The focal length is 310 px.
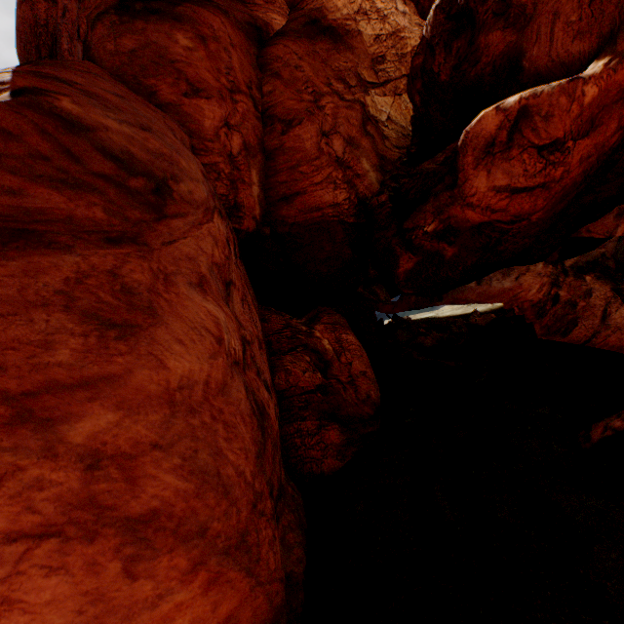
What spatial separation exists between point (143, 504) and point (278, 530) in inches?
193

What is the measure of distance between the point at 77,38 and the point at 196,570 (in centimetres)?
2125

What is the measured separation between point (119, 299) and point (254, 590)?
7.26 metres

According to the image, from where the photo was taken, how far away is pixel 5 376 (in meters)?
5.59

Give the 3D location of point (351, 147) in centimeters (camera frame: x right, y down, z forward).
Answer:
(202, -838, 1592)

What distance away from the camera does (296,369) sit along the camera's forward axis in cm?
1406

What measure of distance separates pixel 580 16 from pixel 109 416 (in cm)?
1464

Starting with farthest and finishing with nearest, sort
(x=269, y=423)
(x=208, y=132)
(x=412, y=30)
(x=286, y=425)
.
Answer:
(x=412, y=30), (x=208, y=132), (x=286, y=425), (x=269, y=423)

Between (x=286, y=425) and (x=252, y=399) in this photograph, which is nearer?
(x=252, y=399)

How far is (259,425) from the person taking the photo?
903 cm

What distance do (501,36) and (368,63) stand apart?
359 inches

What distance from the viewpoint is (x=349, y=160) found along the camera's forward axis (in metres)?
15.9

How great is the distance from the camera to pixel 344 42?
1619 cm

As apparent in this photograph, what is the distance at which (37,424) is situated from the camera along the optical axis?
5836 mm

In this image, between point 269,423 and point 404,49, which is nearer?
point 269,423

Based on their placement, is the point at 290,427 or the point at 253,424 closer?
the point at 253,424

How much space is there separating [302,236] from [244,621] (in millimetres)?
14993

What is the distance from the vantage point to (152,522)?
5.85 meters

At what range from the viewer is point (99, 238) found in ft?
25.5

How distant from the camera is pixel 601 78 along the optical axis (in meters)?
7.57

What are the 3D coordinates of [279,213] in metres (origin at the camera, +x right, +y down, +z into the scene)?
(-1.77, -5.36, 16.91)

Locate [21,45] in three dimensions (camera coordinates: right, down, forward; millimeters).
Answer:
(-19712, -18122, 21203)

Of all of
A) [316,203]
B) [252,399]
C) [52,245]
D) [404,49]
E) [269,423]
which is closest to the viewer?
[52,245]
